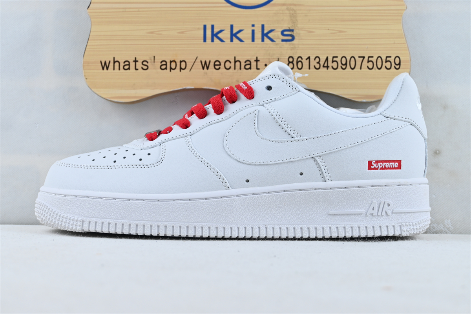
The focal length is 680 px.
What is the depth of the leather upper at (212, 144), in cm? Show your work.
Edge pixels: (57, 161), (427, 137)
Real size ≈ 28.1 cm
Apparent size = √((427 - 57)² + (161 - 137)²) = 371 px
Depth = focal length · real size / apparent size = 680 · 28.1 / 371 = 51.5 cm
